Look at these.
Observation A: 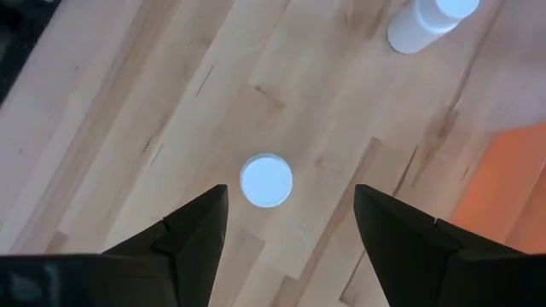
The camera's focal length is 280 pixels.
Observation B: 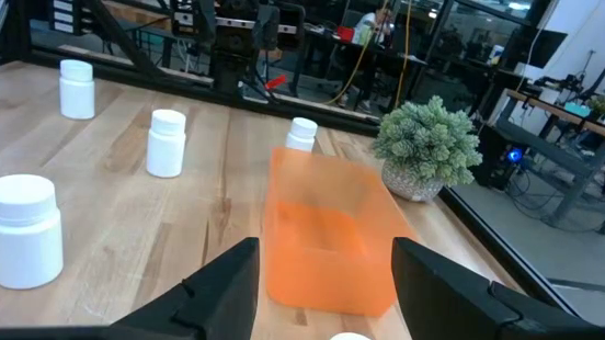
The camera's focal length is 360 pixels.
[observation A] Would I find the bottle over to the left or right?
right

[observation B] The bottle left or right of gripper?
left

